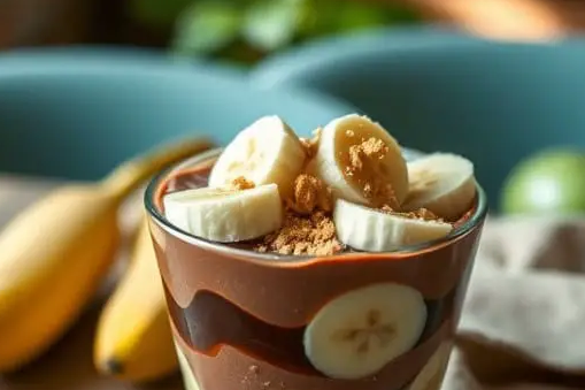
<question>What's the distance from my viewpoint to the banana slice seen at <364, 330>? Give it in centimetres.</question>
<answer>50.0 cm.</answer>
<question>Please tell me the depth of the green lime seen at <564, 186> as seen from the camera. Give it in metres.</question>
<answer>The camera is 0.773 m from the green lime seen at <564, 186>.</answer>
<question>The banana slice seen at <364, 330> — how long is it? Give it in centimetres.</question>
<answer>It's 3.2 cm long.</answer>
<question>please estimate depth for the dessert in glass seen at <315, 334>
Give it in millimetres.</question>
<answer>I'd estimate 497 mm.</answer>
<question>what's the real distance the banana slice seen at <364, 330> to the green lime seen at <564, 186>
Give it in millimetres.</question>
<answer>290 mm</answer>
